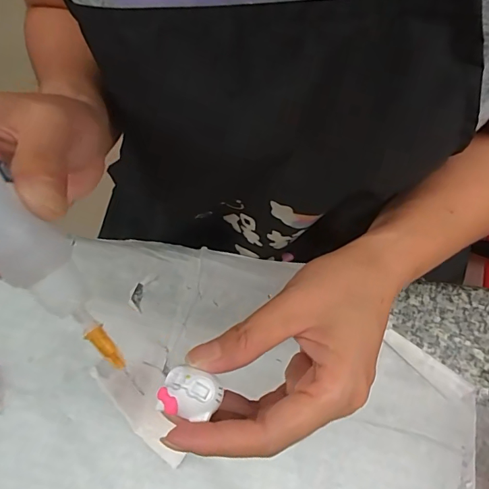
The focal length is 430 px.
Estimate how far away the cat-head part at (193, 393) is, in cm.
17.8
